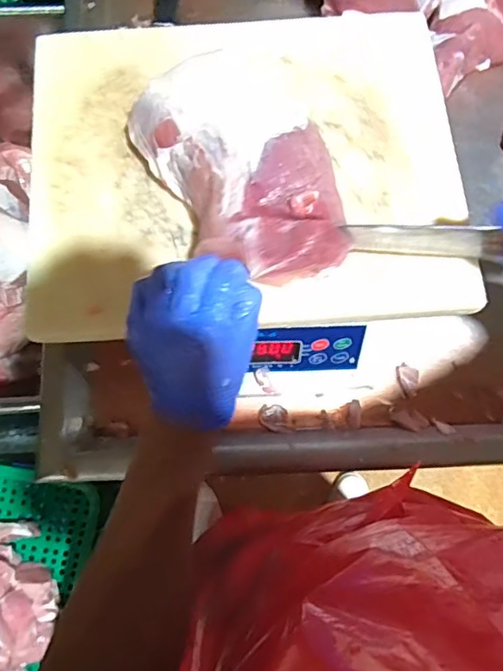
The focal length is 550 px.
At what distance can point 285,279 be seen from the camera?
44.6 cm

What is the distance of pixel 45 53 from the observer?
0.51 m

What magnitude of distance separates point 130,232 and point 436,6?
0.50 m

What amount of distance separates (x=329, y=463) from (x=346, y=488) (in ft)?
2.79

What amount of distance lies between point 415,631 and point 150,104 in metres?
0.41

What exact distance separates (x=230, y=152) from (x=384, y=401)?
332 mm

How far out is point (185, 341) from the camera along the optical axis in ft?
1.15

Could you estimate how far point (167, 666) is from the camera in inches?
13.94

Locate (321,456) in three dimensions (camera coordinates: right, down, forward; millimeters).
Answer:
(71, 123, 559)

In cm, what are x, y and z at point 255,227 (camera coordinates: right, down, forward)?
(0.3, -8.1, 40.7)

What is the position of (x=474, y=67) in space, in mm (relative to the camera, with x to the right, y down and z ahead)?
(302, -364, 738)

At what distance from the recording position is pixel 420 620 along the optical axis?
224 mm

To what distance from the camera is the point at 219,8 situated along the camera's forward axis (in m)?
0.74

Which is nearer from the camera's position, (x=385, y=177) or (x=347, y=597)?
(x=347, y=597)

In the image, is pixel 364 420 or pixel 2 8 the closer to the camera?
pixel 364 420

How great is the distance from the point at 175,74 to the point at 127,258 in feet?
0.52

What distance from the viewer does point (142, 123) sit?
0.45 m

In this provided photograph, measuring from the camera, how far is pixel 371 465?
570 mm

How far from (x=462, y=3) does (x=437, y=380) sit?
470mm

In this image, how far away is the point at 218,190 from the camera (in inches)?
16.33

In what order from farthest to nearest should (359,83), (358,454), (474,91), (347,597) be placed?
(474,91) > (358,454) > (359,83) > (347,597)

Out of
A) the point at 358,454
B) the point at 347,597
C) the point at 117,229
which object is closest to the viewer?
the point at 347,597

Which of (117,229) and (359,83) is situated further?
(359,83)
